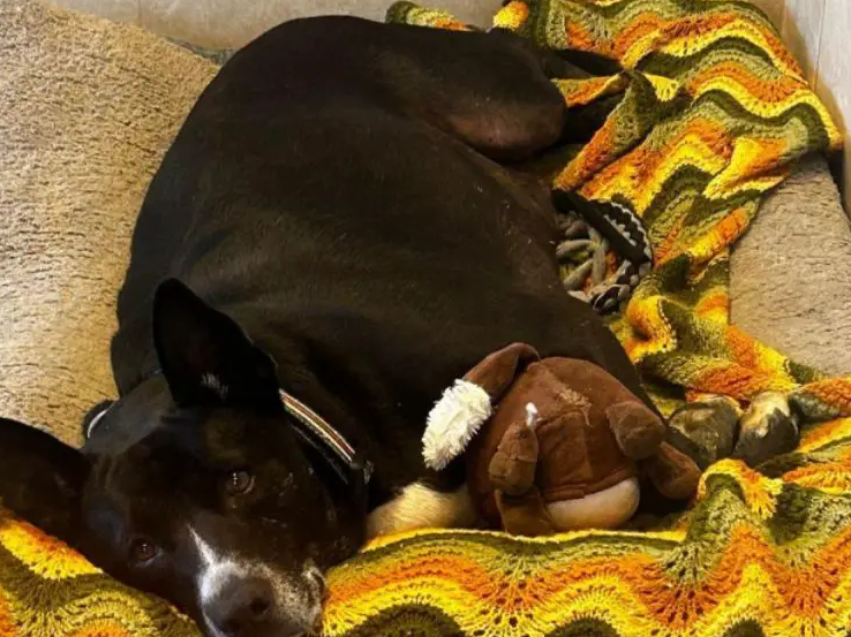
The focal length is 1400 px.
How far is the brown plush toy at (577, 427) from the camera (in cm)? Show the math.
Edge pixels: (423, 460), (695, 460)
Real size ≈ 30.6 cm
Size in the image = 695 - 423 = 272 px
Distance = focal length × real size / size in the image = 1400 × 30.6 / 272 = 157.5 cm
